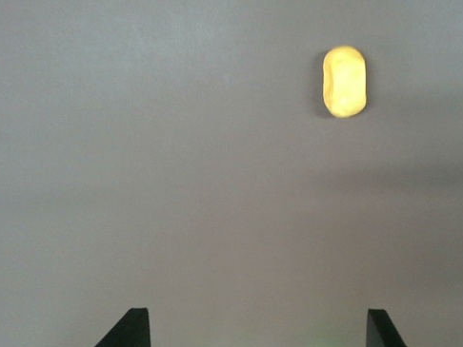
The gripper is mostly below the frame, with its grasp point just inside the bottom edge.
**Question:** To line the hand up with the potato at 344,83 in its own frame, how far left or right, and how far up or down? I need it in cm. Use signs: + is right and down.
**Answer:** 8.8, -17.5

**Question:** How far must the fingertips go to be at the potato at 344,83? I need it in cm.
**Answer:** 37.3

